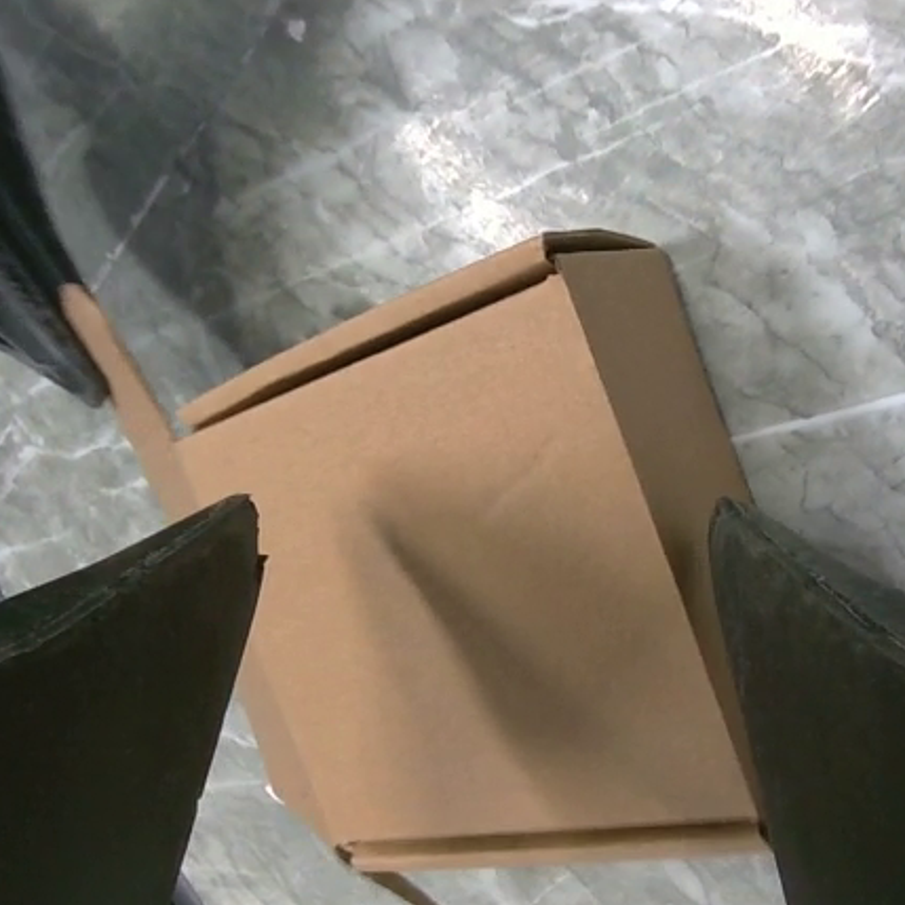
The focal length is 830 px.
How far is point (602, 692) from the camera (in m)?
0.150
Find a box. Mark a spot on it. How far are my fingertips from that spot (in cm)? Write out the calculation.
Where the fingertips would meet: at (481, 518), depth ≈ 14.9 cm
Box: at (488, 467), depth ≈ 15.1 cm
Forward = object depth − fingertip depth = 15.1 − 14.9 = 0.2 cm
Right of the fingertips ≈ 0.1 cm
Down from the fingertips ≈ -0.9 cm
Total distance = √(forward² + right² + down²) = √(0.2² + 0.1² + (-0.9)²) = 0.9 cm
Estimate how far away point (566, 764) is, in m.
0.156
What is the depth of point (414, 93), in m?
0.215
